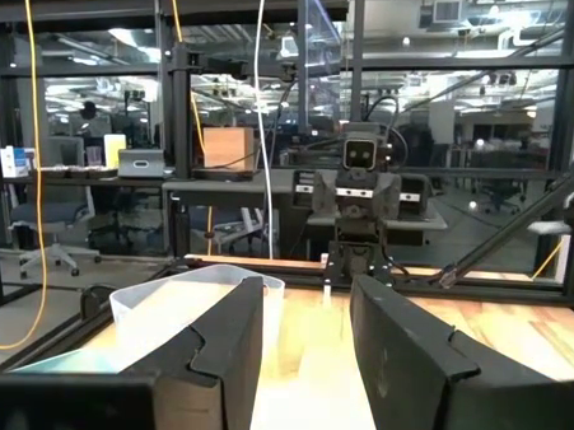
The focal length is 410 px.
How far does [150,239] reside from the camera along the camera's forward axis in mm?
3761

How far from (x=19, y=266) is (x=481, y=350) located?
399.8cm

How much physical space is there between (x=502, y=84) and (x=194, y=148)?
2907 millimetres

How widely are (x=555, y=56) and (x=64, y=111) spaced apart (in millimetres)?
4018

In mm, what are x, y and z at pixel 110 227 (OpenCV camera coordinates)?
(-1651, 114, 3778)

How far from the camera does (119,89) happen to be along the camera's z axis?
3.461 m

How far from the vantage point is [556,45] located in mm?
3244

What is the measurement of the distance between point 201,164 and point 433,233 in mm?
748

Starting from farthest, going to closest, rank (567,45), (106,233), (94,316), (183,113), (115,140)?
1. (106,233)
2. (567,45)
3. (115,140)
4. (183,113)
5. (94,316)

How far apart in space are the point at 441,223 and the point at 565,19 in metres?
3.130

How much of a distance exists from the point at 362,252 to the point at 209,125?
3.040 ft

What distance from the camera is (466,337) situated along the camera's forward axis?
7.2 centimetres

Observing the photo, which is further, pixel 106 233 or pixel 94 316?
pixel 106 233

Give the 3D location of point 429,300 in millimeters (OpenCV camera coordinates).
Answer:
(244, 148, 712)

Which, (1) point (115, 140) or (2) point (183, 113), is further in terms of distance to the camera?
(1) point (115, 140)

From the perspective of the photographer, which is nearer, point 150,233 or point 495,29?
point 495,29

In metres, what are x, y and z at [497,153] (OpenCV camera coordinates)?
(1.678, -0.492, 3.359)

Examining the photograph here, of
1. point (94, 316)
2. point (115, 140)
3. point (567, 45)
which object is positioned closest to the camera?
point (94, 316)

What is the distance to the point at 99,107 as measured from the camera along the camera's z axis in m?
3.488

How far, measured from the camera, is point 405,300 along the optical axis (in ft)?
0.289

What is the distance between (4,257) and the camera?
11.508 feet

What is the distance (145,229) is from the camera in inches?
148.05

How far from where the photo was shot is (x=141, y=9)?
2.987m
